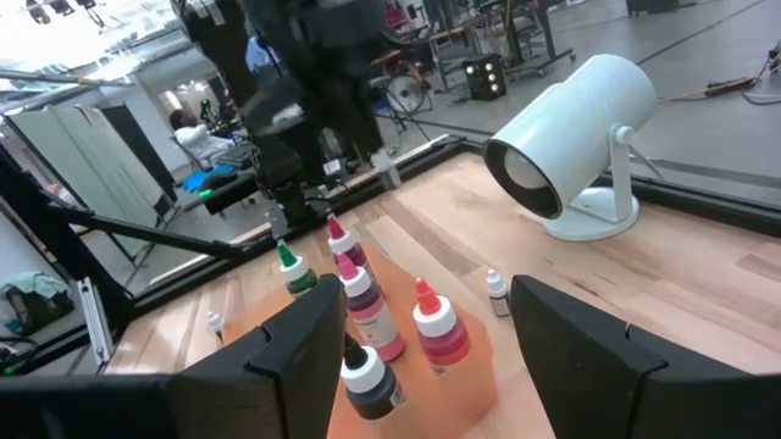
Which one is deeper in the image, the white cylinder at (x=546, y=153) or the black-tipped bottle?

The white cylinder.

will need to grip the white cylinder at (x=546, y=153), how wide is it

9.7 cm.

